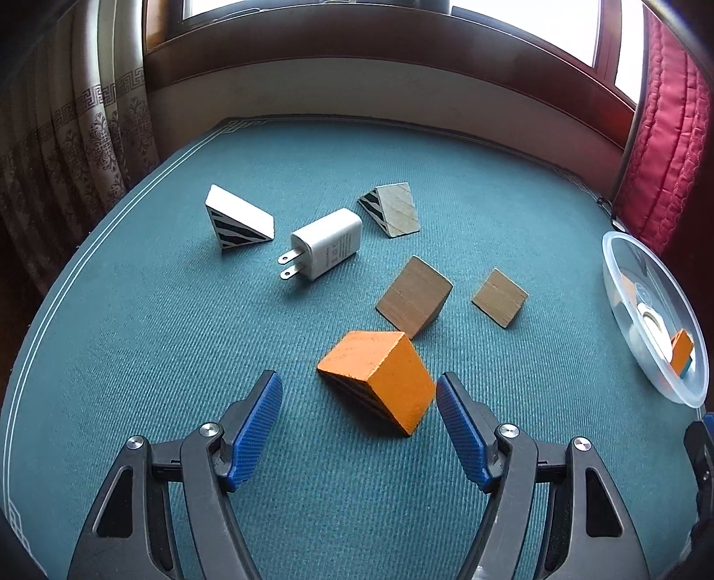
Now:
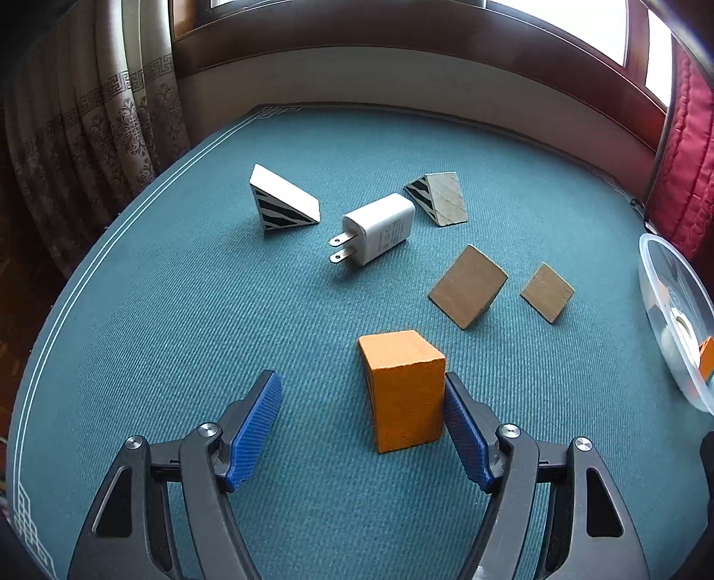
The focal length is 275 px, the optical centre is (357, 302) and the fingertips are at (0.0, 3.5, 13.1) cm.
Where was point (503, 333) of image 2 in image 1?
[452, 341]
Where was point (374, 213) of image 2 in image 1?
[321, 230]
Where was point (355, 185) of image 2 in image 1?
[311, 199]
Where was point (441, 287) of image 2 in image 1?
[388, 298]
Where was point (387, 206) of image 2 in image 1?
[334, 222]
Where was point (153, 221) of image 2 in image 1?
[121, 240]
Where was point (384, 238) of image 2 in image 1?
[331, 253]
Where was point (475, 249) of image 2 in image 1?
[420, 259]
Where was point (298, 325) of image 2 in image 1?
[251, 340]
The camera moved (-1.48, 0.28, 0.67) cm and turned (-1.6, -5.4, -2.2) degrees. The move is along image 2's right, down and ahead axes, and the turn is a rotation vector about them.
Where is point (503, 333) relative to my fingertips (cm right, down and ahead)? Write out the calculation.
Match in image 1: (452, 341)
Lens distortion: too large to triangulate
Depth ≈ 14.1 cm
Right of the camera ≈ 8.4 cm
Down from the camera ≈ 1.8 cm
From the fingertips = (right, down, depth) − fingertips = (8.4, 1.8, 14.1) − (0.0, 3.5, 13.1) = (8.4, -1.7, 1.0) cm
Would the fingertips close on that exact spot? no
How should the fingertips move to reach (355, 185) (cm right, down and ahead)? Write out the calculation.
Match in image 1: (311, 199)
Lens distortion: too large to triangulate
Depth ≈ 22.6 cm
Right of the camera ≈ -0.2 cm
Down from the camera ≈ -10.3 cm
From the fingertips = (right, down, depth) − fingertips = (-0.2, -10.3, 22.6) − (0.0, 3.5, 13.1) = (-0.2, -13.8, 9.5) cm
Would the fingertips close on that exact spot? no
